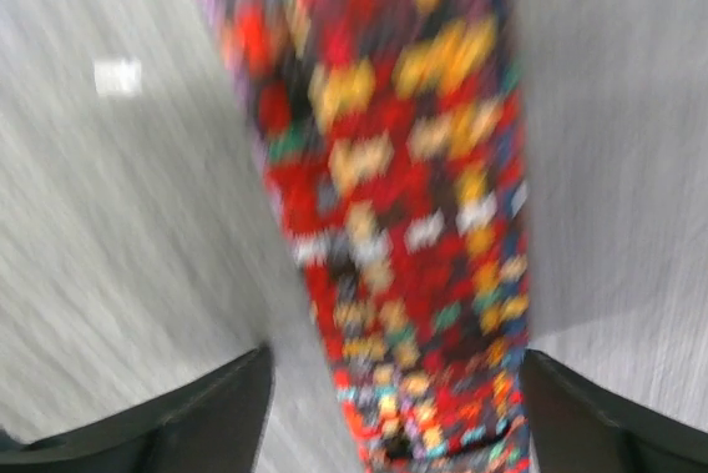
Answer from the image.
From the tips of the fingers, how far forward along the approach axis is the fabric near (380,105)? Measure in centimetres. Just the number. 0.6
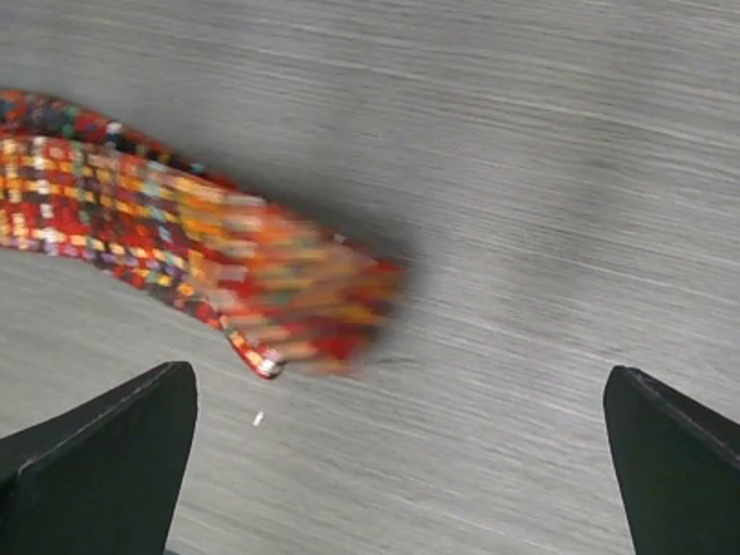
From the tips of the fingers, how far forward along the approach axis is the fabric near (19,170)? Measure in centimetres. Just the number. 21.2
